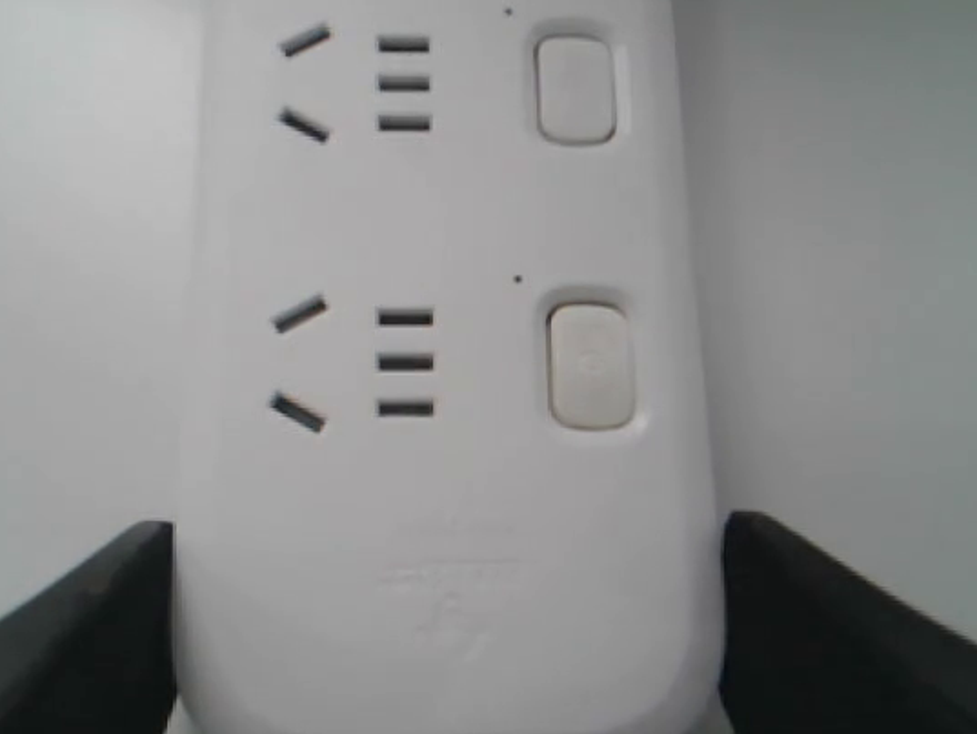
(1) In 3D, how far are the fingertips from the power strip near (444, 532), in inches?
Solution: 0.7 inches
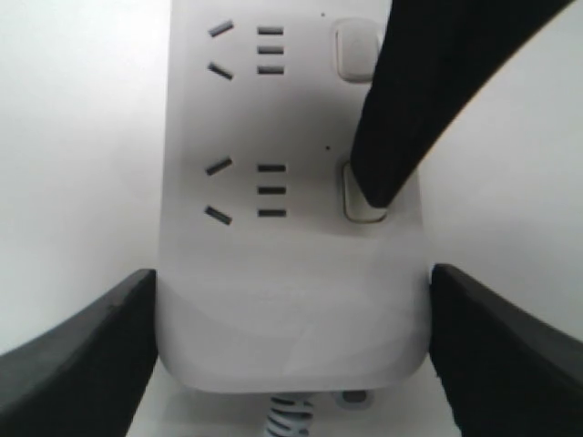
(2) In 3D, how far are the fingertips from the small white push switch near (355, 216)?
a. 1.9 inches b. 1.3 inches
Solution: b.
